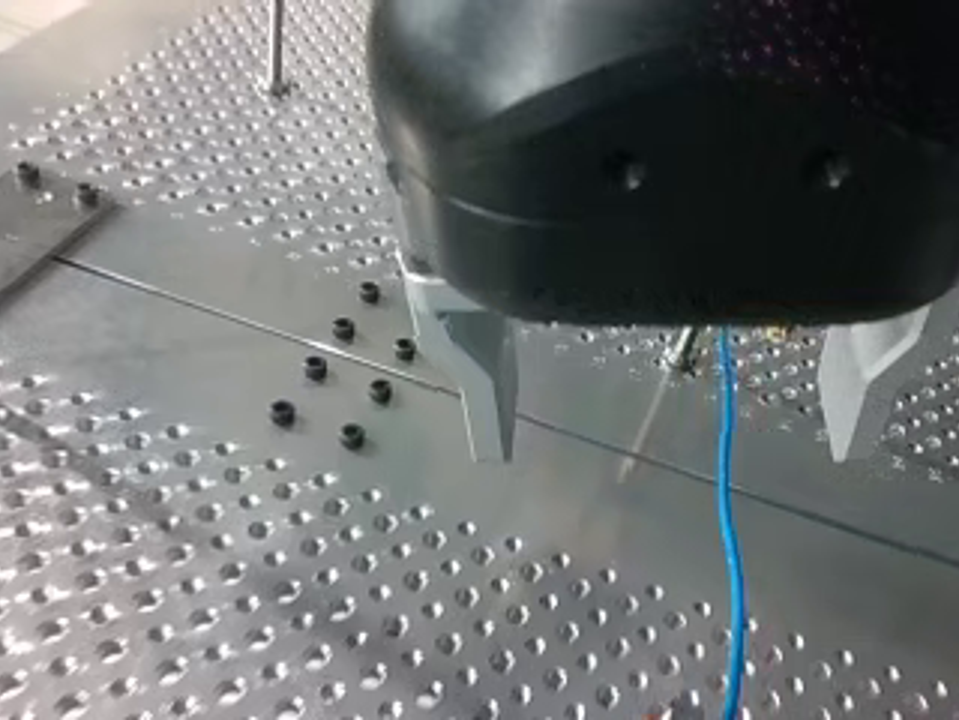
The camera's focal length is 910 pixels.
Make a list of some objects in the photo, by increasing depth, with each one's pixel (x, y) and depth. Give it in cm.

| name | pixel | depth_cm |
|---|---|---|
| black screw | [283, 412] | 37.5 |
| metal rod | [681, 352] | 47.1 |
| metal rod | [277, 82] | 55.7 |

